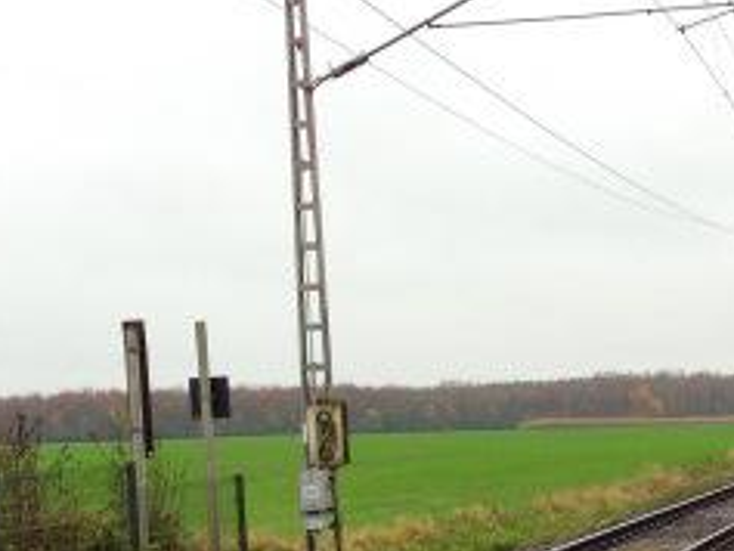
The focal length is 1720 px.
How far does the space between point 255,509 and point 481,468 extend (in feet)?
73.6

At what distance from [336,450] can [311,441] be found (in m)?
0.30

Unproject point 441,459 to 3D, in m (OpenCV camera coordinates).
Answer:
(3.22, 8.00, 74.46)

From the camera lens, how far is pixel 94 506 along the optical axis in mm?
19829

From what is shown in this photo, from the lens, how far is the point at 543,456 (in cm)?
7226

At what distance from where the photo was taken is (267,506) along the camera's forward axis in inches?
1701

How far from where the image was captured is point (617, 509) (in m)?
34.8

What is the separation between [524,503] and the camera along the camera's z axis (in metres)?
37.1

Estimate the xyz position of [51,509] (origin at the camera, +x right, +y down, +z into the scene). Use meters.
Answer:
(-3.42, 2.57, 19.15)

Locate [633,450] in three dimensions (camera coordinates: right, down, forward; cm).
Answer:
(1197, 786, 7643)

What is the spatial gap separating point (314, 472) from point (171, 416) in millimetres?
61373

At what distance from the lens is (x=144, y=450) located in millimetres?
18838

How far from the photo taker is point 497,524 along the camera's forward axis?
29951 mm

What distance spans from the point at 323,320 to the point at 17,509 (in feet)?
13.2

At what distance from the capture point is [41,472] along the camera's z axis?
761 inches

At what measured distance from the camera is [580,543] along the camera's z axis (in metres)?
23.1
